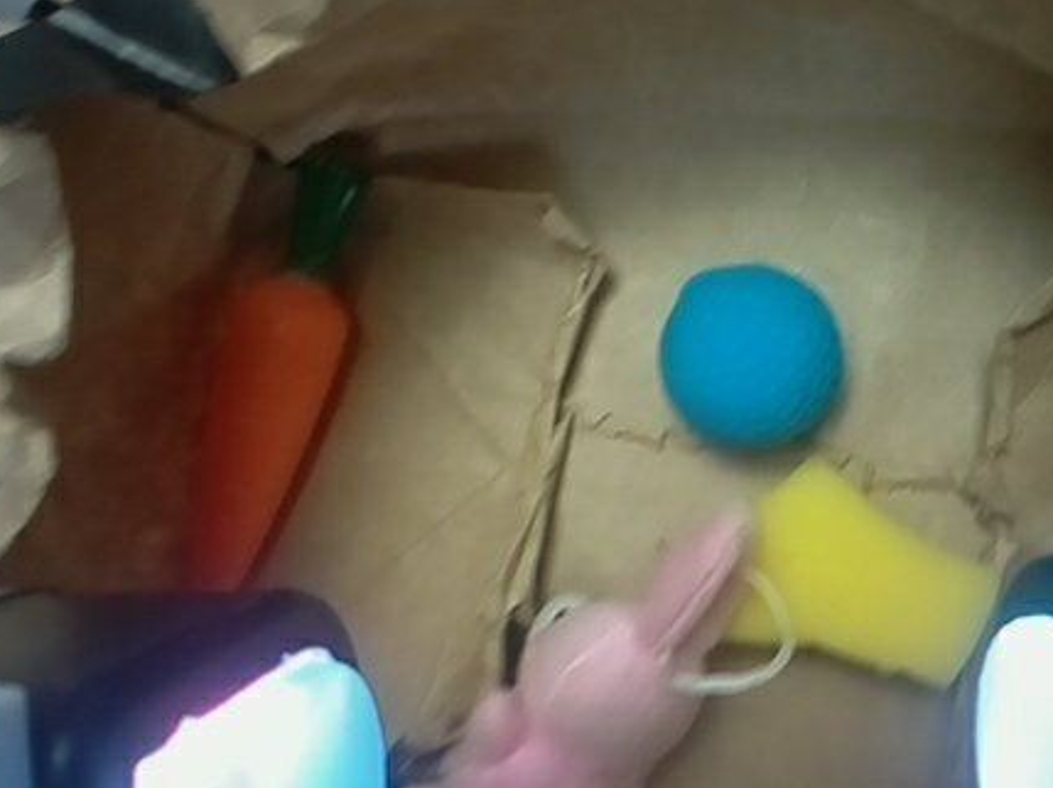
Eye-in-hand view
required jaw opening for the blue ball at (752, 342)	0.040m
